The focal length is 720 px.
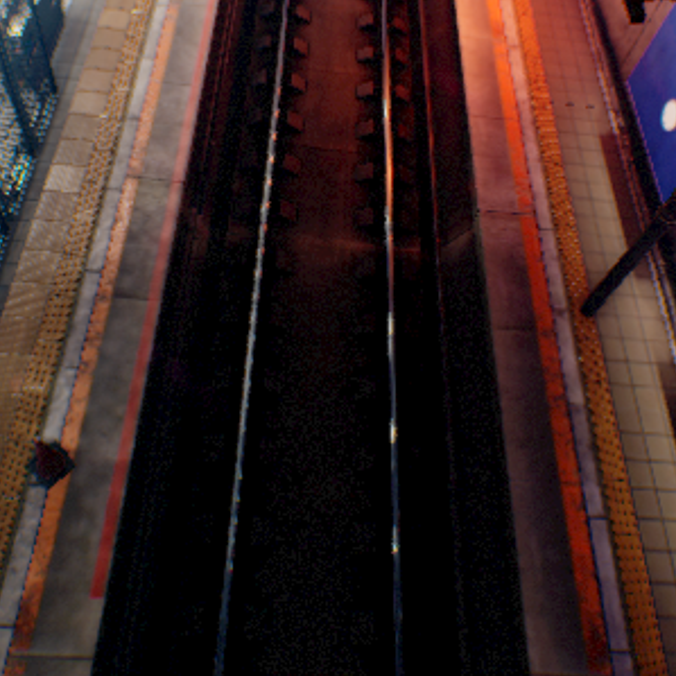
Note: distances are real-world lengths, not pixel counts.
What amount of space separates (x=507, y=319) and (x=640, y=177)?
12.1ft

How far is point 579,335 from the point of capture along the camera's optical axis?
10194 millimetres

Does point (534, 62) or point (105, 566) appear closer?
point (105, 566)

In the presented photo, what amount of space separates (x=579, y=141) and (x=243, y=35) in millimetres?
6989

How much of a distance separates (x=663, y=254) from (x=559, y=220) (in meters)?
1.58

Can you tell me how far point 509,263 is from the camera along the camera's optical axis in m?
10.6

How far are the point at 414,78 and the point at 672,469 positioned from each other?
8597mm

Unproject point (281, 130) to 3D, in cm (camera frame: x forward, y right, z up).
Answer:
(1269, -103, 384)

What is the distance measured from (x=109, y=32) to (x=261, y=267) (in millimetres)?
4925

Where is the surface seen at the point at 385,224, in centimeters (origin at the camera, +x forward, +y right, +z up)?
(1189, 79, 196)

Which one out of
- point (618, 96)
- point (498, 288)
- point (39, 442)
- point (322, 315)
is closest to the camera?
point (39, 442)

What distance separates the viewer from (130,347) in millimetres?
9290

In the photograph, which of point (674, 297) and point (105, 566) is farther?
point (674, 297)

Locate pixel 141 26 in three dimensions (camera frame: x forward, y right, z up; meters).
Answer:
(11.70, -3.40, 5.41)

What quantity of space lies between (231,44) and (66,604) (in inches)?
388

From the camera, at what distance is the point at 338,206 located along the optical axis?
12.1m

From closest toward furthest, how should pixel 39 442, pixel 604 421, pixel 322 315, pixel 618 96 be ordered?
pixel 39 442
pixel 604 421
pixel 322 315
pixel 618 96

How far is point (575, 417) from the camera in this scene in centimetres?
967

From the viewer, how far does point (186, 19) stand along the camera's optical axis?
11954 millimetres

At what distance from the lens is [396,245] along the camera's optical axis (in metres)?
11.9

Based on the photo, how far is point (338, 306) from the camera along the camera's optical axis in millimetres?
11318

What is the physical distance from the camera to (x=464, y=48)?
41.1ft

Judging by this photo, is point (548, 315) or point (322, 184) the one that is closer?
point (548, 315)
